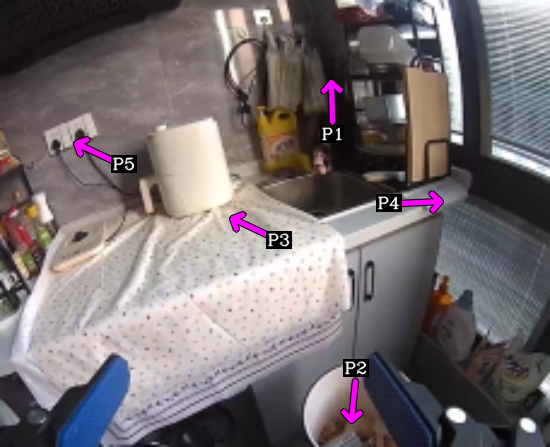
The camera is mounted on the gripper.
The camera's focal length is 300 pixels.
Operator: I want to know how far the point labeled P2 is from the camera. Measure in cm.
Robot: From the viewpoint of this photo, the point labeled P2 is 62.4cm away.
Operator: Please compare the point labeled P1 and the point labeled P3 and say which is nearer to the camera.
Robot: Out of the point labeled P1 and the point labeled P3, closest to the camera is the point labeled P3.
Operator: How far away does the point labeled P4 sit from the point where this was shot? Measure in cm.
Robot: The camera is separated from the point labeled P4 by 71.0cm.
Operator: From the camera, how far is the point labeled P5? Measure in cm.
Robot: The camera is separated from the point labeled P5 by 78.3cm.
